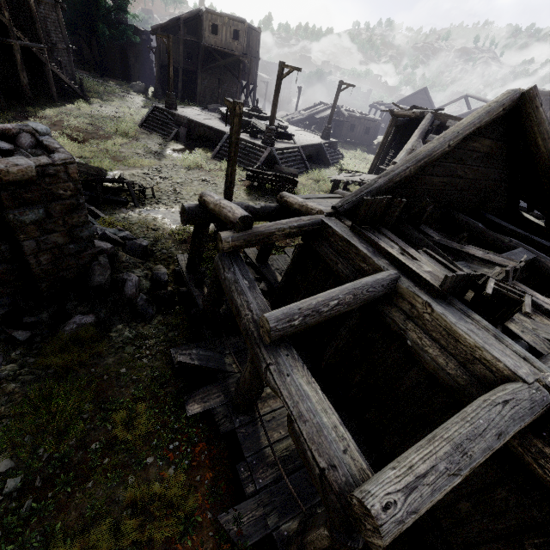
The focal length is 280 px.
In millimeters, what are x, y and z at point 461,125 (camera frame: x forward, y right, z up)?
(6434, 4373, 3488)

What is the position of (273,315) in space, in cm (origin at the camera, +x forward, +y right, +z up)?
(391, -2, -58)

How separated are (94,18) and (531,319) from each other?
4878 centimetres

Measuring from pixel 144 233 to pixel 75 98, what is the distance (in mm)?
25704

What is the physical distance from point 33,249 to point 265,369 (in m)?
5.31

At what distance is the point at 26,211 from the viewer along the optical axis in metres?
5.09

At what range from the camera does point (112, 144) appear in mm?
17391

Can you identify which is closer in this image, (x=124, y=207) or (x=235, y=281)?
(x=235, y=281)

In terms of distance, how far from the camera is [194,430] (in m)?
4.95

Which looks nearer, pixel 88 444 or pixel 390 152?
pixel 88 444

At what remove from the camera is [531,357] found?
351 centimetres

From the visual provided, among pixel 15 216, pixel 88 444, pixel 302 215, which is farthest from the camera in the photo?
pixel 302 215

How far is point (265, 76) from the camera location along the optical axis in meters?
66.1

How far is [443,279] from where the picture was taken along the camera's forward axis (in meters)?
4.18

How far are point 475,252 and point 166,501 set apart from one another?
23.5 feet

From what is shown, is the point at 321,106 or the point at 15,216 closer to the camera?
the point at 15,216

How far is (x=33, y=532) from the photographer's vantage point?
3416 millimetres

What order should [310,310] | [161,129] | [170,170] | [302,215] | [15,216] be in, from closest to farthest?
[310,310] → [15,216] → [302,215] → [170,170] → [161,129]

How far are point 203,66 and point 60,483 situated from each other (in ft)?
135

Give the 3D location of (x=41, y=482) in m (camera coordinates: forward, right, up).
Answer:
(3.85, -3.26, -2.90)

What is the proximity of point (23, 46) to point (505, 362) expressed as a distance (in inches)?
1294

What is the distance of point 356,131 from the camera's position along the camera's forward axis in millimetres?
36844

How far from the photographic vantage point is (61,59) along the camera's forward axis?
882 inches
